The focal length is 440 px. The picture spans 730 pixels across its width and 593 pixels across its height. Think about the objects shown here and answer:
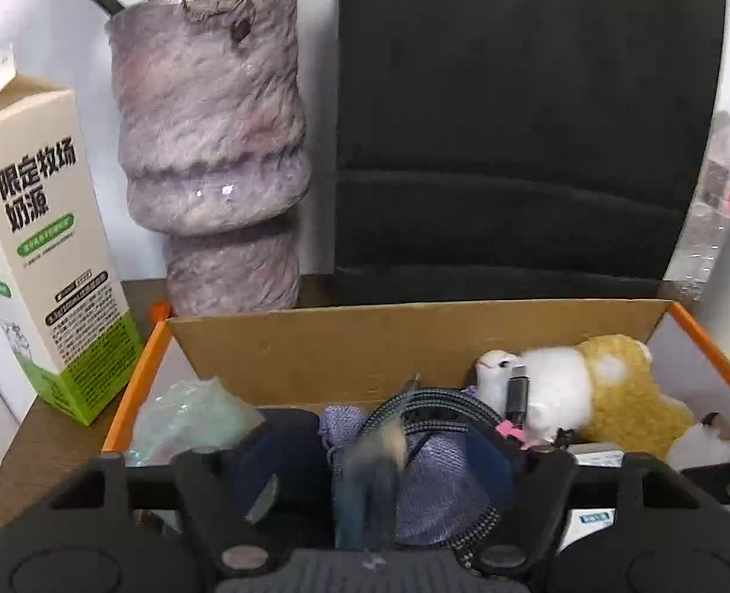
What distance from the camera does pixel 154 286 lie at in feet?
1.23

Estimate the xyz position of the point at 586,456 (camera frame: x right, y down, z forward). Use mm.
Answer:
(104, 74, 179)

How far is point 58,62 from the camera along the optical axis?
28.5 centimetres

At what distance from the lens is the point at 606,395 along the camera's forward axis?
20.5 centimetres

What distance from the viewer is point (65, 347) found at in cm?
21.2

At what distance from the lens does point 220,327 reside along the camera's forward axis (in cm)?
22.6

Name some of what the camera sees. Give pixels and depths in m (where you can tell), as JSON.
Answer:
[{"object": "blue wrapper", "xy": [368, 491]}, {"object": "orange-rimmed cardboard box", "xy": [417, 332], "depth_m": 0.238}, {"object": "milk carton", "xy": [36, 257], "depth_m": 0.184}]

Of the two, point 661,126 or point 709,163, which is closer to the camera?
point 661,126

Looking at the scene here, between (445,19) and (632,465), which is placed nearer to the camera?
(632,465)

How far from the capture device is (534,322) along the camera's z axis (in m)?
0.24

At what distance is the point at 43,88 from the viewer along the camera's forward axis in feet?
0.54

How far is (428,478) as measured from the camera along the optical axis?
186 millimetres

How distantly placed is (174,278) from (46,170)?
5.43 inches

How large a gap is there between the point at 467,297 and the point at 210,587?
10.31 inches

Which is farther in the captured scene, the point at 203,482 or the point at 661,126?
the point at 661,126

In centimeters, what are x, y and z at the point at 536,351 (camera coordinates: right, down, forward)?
(9.7, 3.0, 23.4)

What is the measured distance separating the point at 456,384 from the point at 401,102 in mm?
168

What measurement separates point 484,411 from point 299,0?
30.4 centimetres
